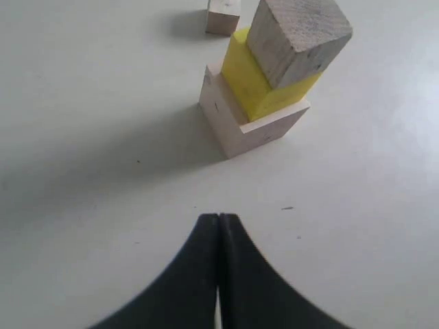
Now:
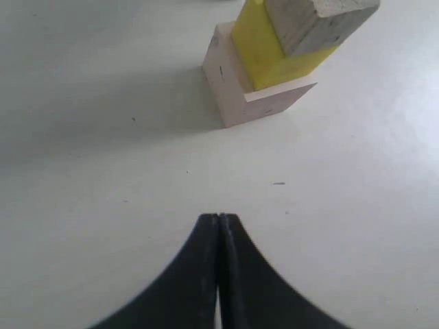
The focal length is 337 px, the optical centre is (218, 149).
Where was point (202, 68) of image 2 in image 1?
[199, 105]
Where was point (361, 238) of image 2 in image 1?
[377, 254]
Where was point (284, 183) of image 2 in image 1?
[292, 207]
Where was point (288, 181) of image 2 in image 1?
[296, 205]
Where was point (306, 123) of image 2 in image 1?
[307, 145]
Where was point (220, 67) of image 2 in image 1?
[215, 103]
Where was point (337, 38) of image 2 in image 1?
[319, 66]
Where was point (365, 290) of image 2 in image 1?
[388, 309]
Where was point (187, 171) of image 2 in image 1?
[195, 206]
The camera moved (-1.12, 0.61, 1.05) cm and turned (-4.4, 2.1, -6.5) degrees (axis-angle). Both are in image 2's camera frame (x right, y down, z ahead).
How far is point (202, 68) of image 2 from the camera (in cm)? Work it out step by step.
In image 1: (199, 105)
Lens distortion: small
With the camera's turn undone = (199, 105) rotated by (4.4, -2.1, 6.5) degrees = (193, 76)
Disparity in x = 193 - 202 = -9 px, too small to triangulate
Depth by eye ~ 39.5 cm
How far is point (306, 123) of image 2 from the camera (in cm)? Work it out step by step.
In image 1: (307, 145)
Lens distortion: small
With the camera's turn undone = (307, 145) rotated by (4.4, -2.1, 6.5) degrees = (295, 129)
Disparity in x = 295 - 306 = -11 px
Pixels from centre = 295 - 218 = 77 px
Depth = (focal length * move right - pixels from centre * move ahead) / disparity = (337 * (-1.12) - 77 * 1.05) / (-11) = (-377.44 - 80.85) / (-11) = -458.29 / (-11) = 41.7 cm
